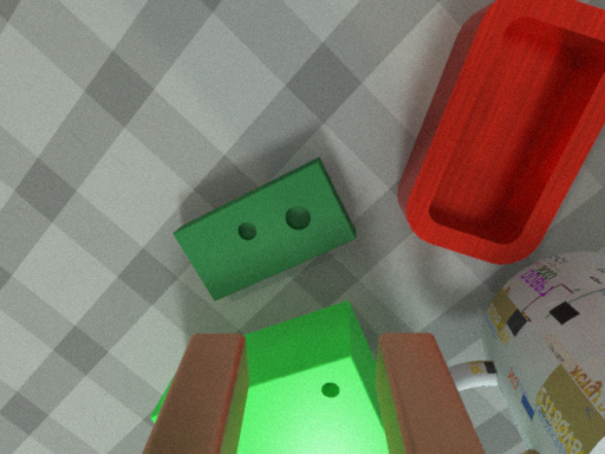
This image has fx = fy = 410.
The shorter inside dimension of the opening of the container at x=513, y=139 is 3.4 cm.
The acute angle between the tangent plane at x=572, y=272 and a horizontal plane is 87°.
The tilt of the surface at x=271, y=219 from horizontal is 0°.
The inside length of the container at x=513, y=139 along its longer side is 6.9 cm.
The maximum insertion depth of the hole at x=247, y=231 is 0.4 cm.
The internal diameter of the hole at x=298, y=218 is 1.0 cm.
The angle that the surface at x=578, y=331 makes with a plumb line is 1°.
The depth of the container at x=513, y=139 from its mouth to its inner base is 1.9 cm.
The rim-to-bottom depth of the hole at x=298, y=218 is 0.5 cm.
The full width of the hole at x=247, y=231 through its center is 0.8 cm.
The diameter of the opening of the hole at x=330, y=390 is 0.7 cm.
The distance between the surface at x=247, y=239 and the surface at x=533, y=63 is 12.5 cm.
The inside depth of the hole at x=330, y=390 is 0.7 cm.
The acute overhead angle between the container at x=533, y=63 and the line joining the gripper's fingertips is 72°.
